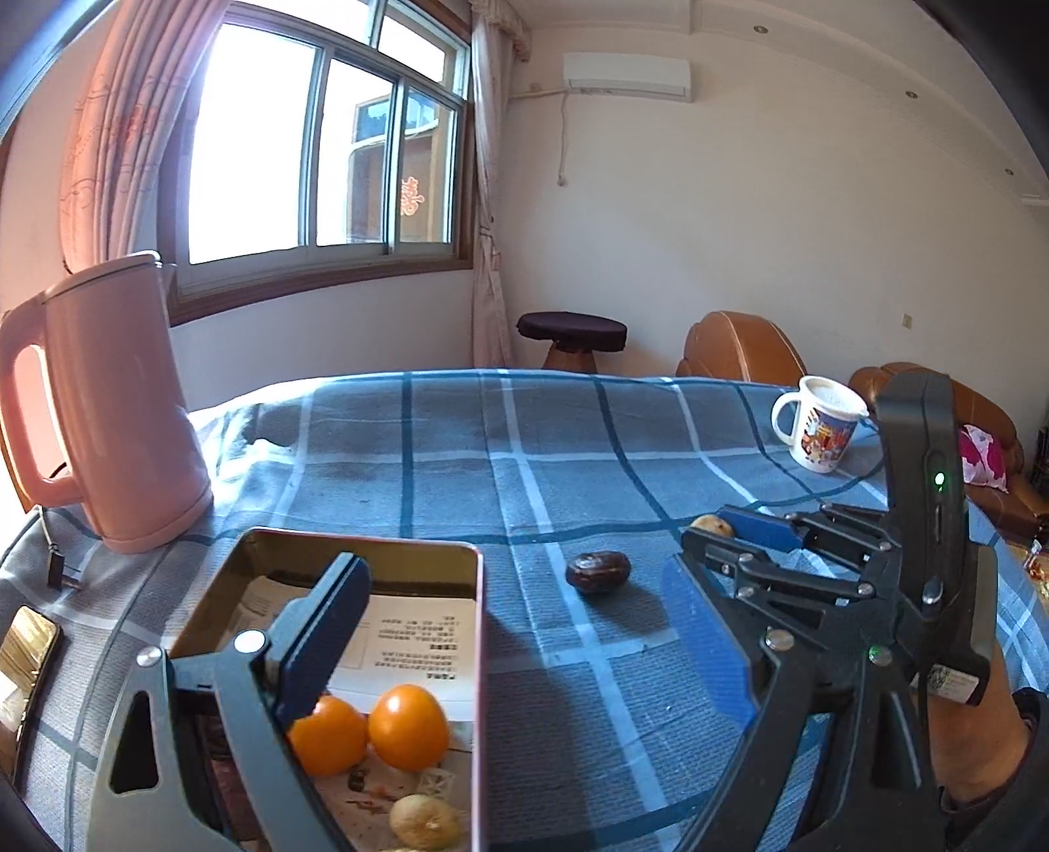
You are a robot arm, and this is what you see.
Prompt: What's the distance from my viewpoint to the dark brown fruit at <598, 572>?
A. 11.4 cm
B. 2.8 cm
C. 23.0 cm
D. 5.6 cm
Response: C

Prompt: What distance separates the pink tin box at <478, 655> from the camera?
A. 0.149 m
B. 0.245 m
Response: A

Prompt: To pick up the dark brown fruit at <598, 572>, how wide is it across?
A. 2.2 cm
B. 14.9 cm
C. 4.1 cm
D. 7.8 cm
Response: C

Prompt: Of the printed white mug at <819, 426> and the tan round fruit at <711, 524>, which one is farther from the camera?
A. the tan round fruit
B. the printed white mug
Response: B

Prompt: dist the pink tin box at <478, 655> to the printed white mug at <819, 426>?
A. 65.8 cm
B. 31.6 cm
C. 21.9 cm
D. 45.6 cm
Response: D

